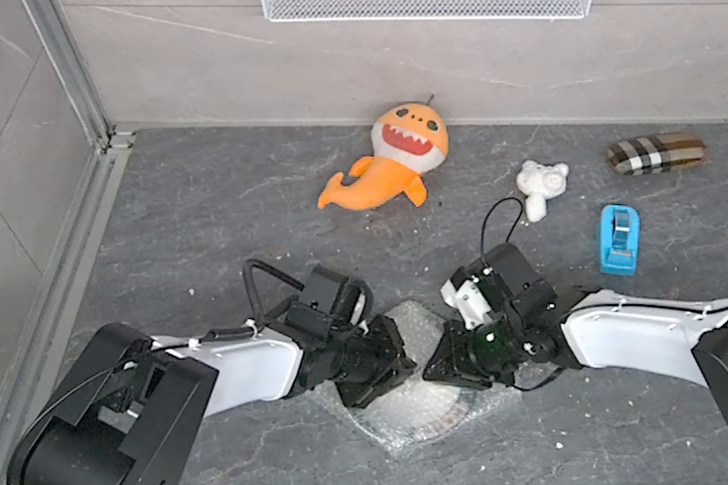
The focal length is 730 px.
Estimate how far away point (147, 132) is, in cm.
123.1
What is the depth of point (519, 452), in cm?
88.4
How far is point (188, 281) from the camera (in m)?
1.037
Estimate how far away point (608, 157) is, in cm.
115.7
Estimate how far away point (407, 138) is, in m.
1.094
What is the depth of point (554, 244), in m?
1.077
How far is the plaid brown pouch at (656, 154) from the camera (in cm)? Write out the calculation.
Physical size ≈ 16.8 cm
Edge pixels: (604, 154), (709, 154)
Size in pixels = 709 − 604 = 105 px
Depth = focal length × physical size / size in pixels = 730 × 16.8 / 105 = 116.8 cm
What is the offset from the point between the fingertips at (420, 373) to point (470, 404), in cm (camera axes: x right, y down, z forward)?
6.1, 3.2, -2.5
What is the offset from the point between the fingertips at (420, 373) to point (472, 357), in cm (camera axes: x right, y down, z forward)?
5.9, -4.0, -8.4
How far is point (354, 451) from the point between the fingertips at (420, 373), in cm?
12.3
